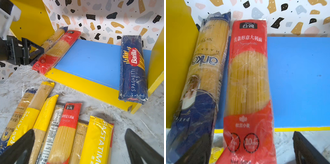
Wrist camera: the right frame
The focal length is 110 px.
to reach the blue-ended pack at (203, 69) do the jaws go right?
no

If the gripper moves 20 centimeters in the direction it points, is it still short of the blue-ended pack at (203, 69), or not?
no

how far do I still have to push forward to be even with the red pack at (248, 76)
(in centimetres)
11 centimeters

